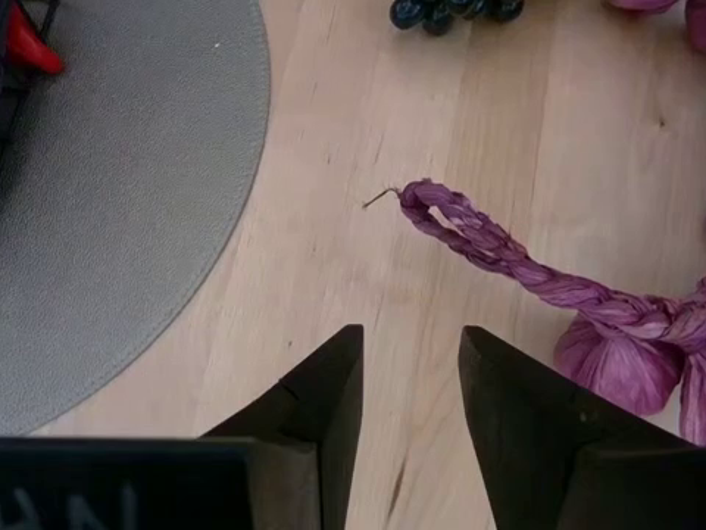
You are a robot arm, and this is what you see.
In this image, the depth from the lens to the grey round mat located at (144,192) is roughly 0.261 m.
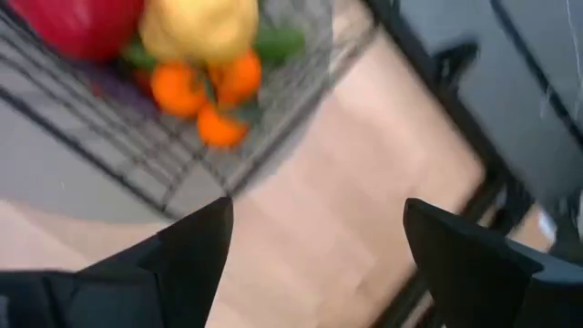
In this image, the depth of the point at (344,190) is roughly 0.320 m.
